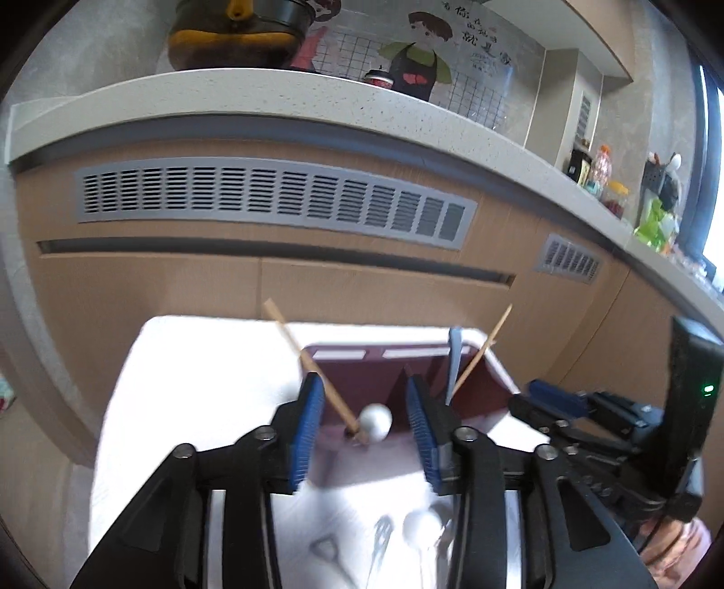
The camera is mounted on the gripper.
is the dark maroon plastic utensil caddy at x=385, y=362 nearer to camera compared to the white ball-topped metal spoon at x=375, y=420
True or false?
False

how far away is the metal fork at x=380, y=541 from the camera in this shot
18.1 centimeters

how much further back is the spot at x=581, y=177 compared to the spot at x=212, y=268
32.9 centimeters

Tell me the distance from the viewpoint to the spot at x=225, y=326.
36.2 centimeters

Of the spot at x=349, y=285 and the spot at x=359, y=146, which is a longer way from the camera?
The spot at x=349, y=285

